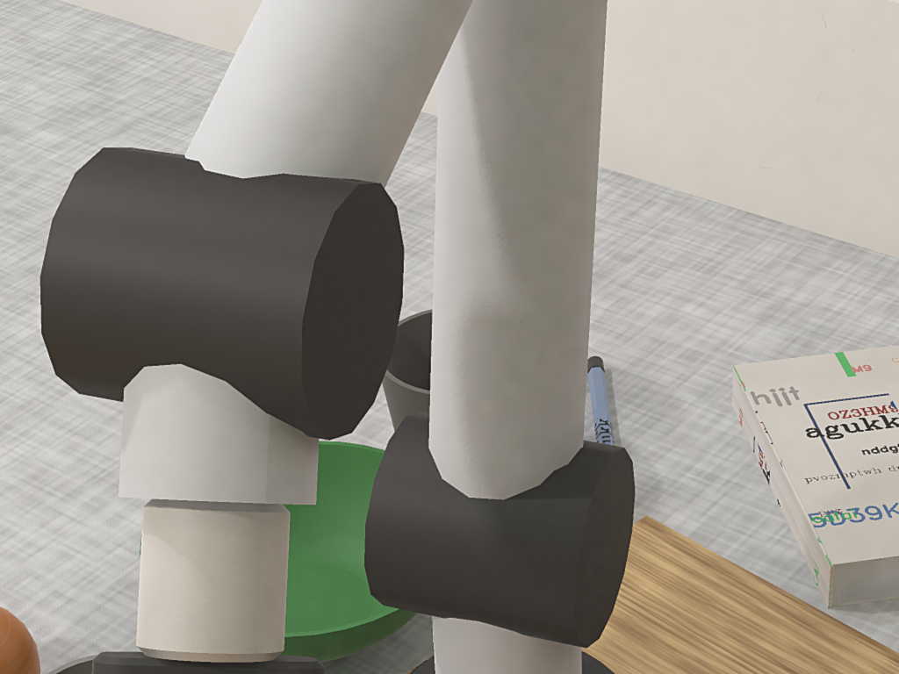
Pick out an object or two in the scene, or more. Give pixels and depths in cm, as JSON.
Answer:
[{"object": "pencil", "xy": [600, 401], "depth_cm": 126.0}]

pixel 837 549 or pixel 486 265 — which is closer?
pixel 486 265

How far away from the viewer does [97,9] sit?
70.29 inches

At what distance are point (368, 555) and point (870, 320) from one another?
515mm

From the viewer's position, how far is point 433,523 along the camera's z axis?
2.990 feet

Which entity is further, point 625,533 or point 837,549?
point 837,549

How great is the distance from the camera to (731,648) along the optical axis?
42.63 inches

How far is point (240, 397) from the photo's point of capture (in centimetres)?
70.1

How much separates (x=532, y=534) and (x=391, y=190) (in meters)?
0.639

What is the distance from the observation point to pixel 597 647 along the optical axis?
1088 millimetres

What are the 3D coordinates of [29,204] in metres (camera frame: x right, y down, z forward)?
(-0.288, -0.091, 1.513)

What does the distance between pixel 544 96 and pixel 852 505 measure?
1.252 feet

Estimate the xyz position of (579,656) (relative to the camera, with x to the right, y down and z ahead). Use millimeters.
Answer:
(58, 141, 975)

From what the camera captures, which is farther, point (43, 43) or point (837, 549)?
point (43, 43)

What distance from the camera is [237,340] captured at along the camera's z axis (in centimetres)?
69.0

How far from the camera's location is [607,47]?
1.471 metres

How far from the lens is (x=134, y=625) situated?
3.684 ft

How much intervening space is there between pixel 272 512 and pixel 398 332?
0.481 m
